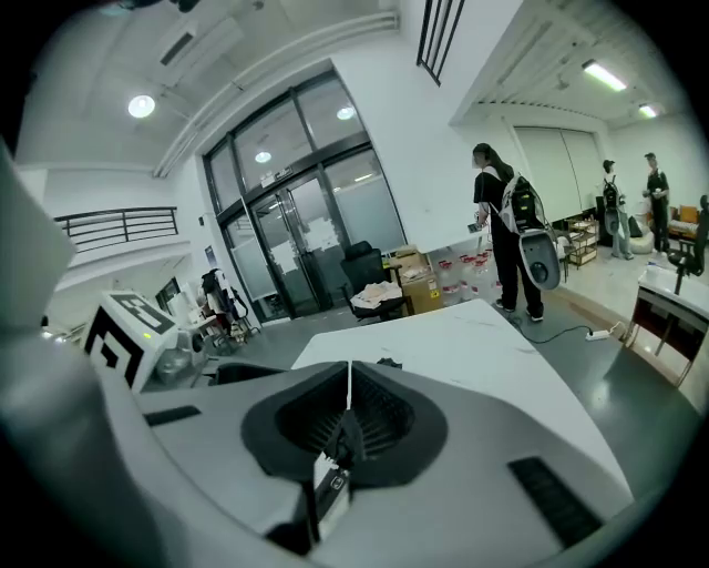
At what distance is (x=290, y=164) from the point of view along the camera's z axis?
7.925 ft

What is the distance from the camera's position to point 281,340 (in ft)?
8.29

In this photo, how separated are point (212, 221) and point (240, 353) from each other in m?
2.75

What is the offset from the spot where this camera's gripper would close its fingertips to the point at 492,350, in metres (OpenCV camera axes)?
(0.337, 0.114, 0.206)

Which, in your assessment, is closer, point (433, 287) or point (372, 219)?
point (433, 287)

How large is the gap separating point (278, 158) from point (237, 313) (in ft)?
9.70

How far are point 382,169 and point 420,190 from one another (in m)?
0.66

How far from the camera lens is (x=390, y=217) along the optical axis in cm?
251.9

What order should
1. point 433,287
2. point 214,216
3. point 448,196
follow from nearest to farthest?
1. point 433,287
2. point 448,196
3. point 214,216

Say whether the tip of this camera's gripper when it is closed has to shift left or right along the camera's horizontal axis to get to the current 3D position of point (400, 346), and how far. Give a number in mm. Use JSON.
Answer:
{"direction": "right", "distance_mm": 148}

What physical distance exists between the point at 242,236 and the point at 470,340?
3.92 metres

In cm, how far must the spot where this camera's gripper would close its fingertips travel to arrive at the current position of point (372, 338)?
47.9

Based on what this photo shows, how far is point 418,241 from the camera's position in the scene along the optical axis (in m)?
2.27

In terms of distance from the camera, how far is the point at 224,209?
2.96 metres

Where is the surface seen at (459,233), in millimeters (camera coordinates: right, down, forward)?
(1507, -660, 2107)

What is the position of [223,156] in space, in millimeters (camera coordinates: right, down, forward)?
(-2881, -2721, 2628)

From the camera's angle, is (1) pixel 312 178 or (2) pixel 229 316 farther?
(2) pixel 229 316

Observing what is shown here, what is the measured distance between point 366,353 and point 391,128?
279.4 cm

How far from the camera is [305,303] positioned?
124.93 inches

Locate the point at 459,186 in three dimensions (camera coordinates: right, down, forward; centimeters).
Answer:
(148.2, -130.2, 193.7)

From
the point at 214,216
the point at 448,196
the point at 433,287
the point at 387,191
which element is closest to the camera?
the point at 433,287

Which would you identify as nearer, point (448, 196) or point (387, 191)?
point (448, 196)

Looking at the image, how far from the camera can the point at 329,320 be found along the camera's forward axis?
8.877ft

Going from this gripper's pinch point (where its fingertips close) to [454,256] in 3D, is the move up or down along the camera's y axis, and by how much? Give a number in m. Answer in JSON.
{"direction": "up", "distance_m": 0.335}

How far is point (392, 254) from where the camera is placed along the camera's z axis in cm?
263.6

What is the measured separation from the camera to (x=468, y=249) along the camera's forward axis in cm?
182.7

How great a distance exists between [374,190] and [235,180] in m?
2.88
